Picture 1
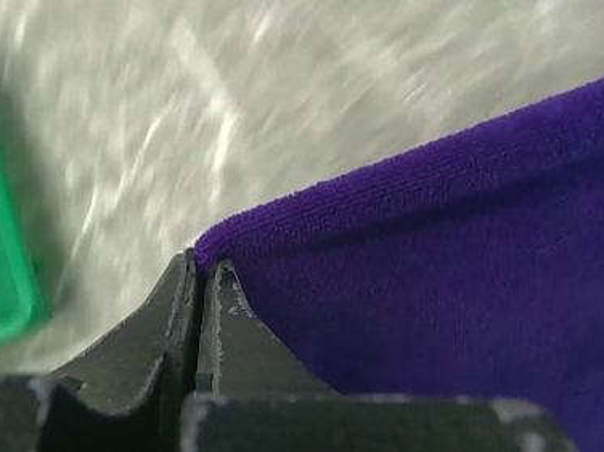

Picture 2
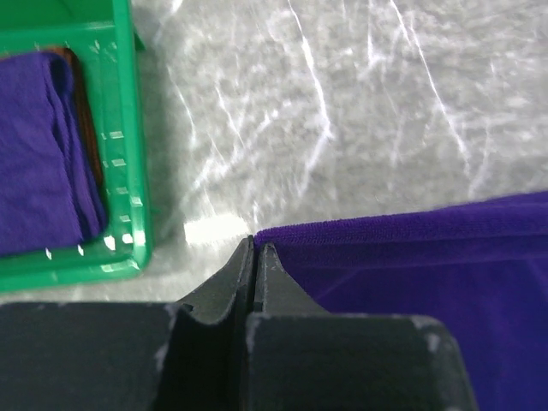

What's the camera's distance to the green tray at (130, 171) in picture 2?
23.7 cm
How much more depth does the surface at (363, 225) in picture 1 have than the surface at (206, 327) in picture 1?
4.9 cm
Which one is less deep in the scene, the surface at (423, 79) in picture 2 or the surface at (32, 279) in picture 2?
The surface at (32, 279) in picture 2
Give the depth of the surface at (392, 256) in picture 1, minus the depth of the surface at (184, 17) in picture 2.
-15.6 cm
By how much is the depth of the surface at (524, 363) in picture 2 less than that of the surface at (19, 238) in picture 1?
7.8 cm
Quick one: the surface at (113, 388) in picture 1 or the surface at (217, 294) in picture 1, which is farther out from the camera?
The surface at (217, 294) in picture 1
